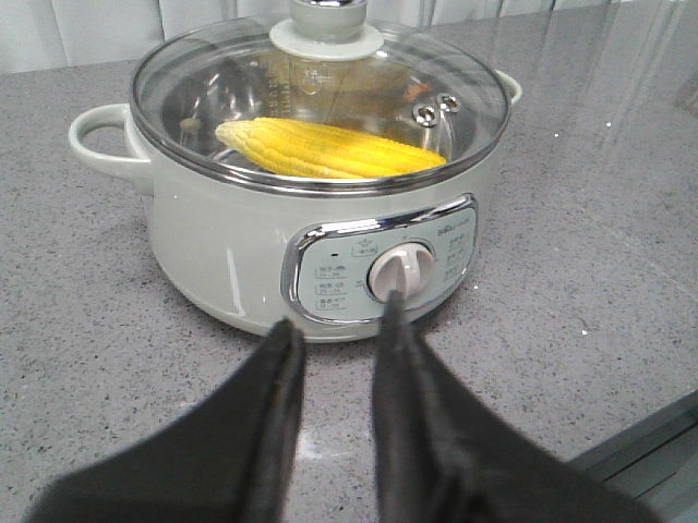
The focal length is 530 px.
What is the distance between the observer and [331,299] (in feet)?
0.960

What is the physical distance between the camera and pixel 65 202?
45.7cm

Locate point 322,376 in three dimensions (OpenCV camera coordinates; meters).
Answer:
(-0.017, 0.087, 0.336)

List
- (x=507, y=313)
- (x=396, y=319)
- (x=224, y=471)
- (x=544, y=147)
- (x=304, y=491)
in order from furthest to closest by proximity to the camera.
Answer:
(x=544, y=147) → (x=507, y=313) → (x=304, y=491) → (x=396, y=319) → (x=224, y=471)

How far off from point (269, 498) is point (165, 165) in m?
0.236

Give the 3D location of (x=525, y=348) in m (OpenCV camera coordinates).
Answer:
(0.118, 0.074, 0.361)

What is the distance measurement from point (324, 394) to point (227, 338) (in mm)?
78

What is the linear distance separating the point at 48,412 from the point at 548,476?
320 millimetres

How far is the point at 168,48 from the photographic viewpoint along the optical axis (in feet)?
1.201

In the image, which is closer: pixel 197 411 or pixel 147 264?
pixel 197 411

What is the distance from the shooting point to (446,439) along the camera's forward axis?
0.242ft

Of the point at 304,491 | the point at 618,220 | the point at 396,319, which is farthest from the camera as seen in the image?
the point at 618,220

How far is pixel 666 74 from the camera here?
737 mm

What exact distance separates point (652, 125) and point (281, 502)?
0.661 m

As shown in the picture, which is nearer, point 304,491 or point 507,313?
point 304,491

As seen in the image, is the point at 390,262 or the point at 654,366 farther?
the point at 654,366

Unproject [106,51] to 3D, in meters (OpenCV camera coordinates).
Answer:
(-0.301, -0.230, 0.666)

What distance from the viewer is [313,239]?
272 millimetres

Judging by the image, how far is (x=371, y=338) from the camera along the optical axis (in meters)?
0.362

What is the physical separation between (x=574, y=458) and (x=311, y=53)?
0.900 ft

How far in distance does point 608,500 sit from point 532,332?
12.82 inches

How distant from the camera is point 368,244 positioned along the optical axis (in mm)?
277

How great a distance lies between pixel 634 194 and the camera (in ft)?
1.668
